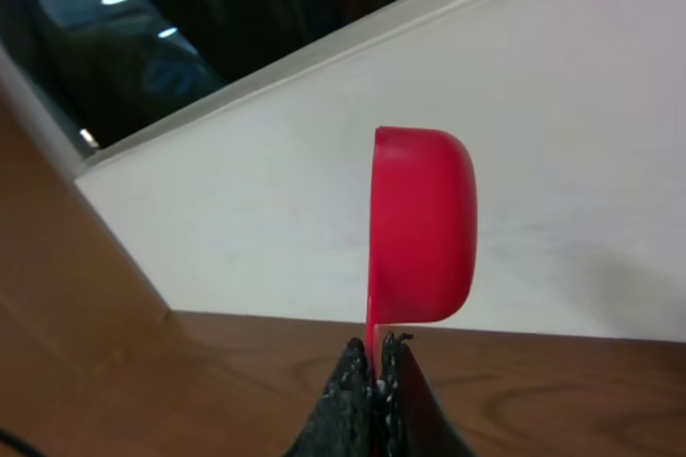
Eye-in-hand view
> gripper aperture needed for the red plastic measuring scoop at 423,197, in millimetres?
Best guess: 25 mm.
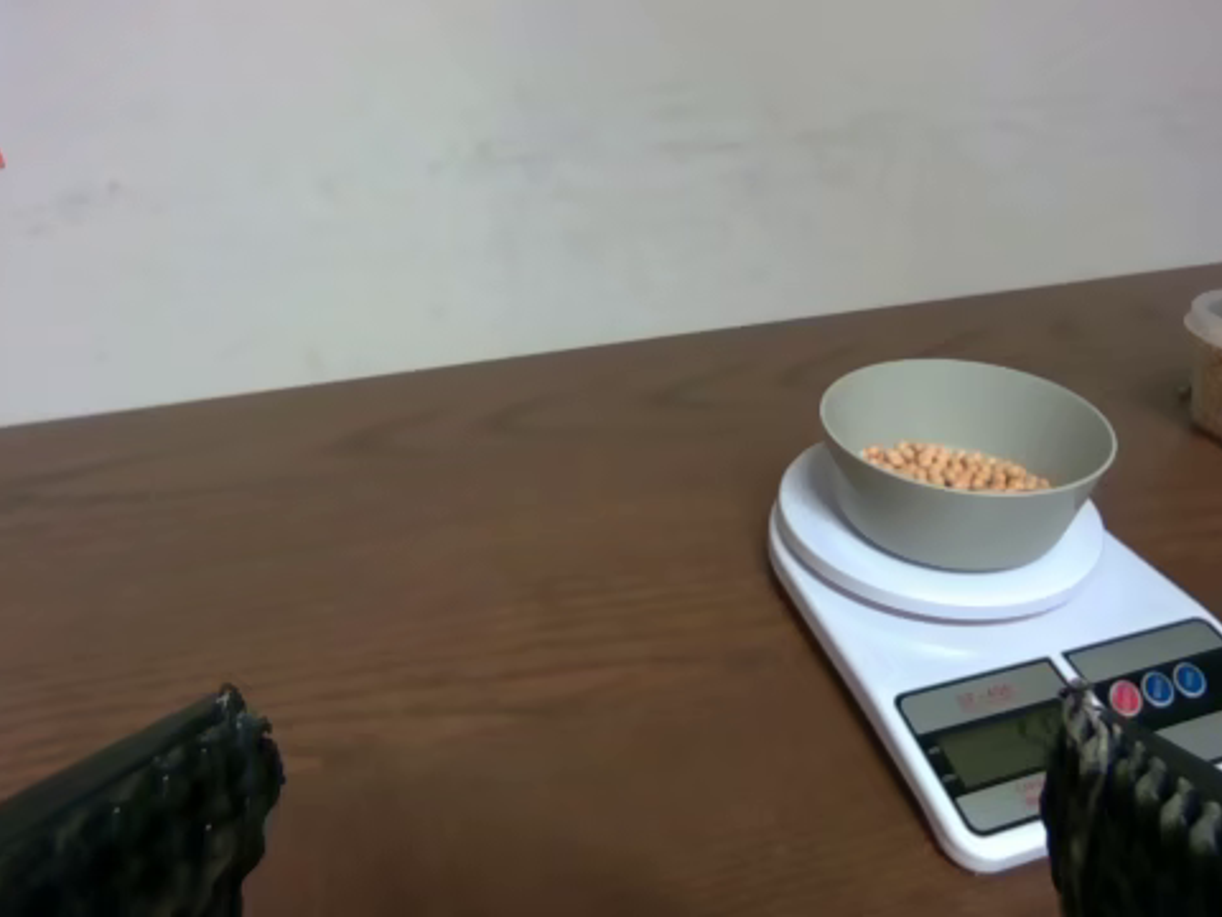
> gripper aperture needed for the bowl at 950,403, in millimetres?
Best guess: 109 mm.
